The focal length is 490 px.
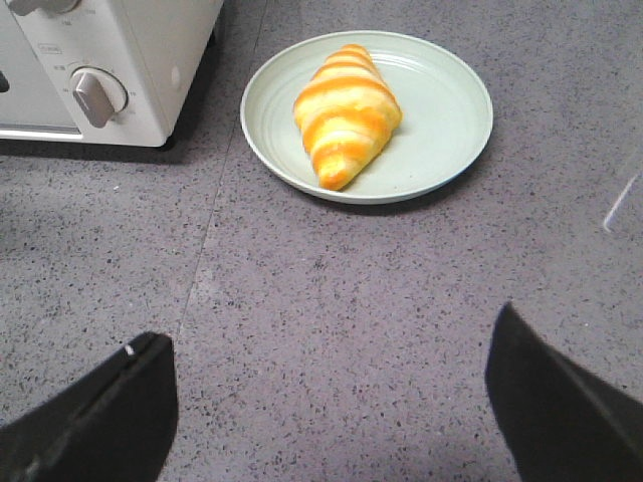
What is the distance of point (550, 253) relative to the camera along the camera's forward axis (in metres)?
0.34

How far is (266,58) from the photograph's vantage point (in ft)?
1.57

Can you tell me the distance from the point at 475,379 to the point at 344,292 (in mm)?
94

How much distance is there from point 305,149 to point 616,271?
0.751ft

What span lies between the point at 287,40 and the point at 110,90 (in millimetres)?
222

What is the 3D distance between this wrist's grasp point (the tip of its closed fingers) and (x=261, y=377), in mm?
189

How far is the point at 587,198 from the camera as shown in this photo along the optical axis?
1.196ft

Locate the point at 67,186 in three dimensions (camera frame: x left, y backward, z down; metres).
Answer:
(0.194, -0.387, -0.033)

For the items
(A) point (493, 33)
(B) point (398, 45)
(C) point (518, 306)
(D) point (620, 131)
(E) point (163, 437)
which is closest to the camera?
(E) point (163, 437)

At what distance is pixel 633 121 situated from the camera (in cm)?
41.1

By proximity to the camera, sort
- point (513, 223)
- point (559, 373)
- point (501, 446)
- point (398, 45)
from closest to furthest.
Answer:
point (559, 373) → point (501, 446) → point (513, 223) → point (398, 45)

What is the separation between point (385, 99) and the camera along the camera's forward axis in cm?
36.8

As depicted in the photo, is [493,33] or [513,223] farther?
[493,33]

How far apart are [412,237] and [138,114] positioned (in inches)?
8.24

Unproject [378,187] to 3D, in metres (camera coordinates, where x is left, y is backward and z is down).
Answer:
(-0.045, -0.369, -0.031)

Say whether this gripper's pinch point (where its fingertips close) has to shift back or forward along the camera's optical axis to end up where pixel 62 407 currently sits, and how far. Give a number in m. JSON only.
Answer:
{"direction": "back", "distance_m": 0.035}

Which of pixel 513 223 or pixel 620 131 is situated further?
pixel 620 131

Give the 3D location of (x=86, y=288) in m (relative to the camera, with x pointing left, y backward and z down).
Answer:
(0.154, -0.332, 0.040)

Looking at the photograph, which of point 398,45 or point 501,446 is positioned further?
point 398,45

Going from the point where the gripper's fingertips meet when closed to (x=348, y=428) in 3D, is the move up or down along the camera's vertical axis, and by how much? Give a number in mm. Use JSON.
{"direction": "down", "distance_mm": 78}

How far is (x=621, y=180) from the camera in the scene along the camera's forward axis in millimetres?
374

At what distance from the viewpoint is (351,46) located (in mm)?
424

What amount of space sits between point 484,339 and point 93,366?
237mm

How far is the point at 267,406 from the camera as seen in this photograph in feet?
0.93

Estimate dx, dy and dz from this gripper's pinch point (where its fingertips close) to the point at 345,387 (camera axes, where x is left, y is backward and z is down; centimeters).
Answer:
(-1.3, -17.1, 6.0)

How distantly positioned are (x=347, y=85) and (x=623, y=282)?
229 millimetres

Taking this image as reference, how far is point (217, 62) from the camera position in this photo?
0.48m
